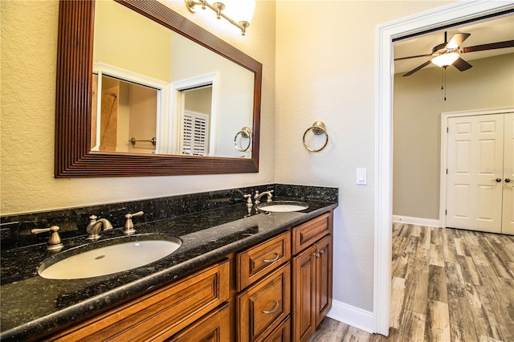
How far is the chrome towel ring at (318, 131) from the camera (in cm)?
196.4
